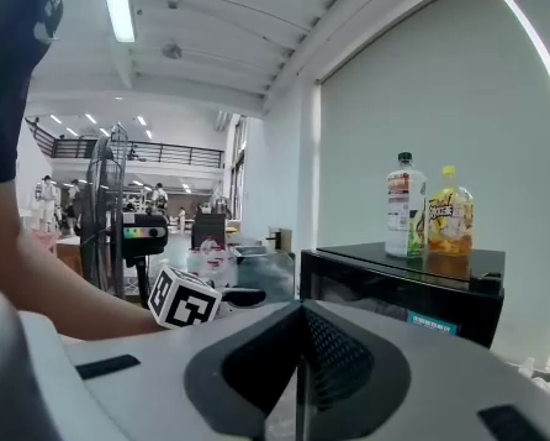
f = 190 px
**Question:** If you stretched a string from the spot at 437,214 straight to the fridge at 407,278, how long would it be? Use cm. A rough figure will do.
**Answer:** Somewhere around 24 cm.

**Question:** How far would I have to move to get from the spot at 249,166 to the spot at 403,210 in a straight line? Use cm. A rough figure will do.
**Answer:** Roughly 332 cm in a straight line.

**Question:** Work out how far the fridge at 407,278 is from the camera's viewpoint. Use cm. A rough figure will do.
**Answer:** I'd estimate 21 cm.

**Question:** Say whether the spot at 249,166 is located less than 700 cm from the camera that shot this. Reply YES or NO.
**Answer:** YES.

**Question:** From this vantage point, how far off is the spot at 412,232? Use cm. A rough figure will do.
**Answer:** 31 cm, roughly.

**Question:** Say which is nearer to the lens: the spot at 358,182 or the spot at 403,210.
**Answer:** It's the spot at 403,210.

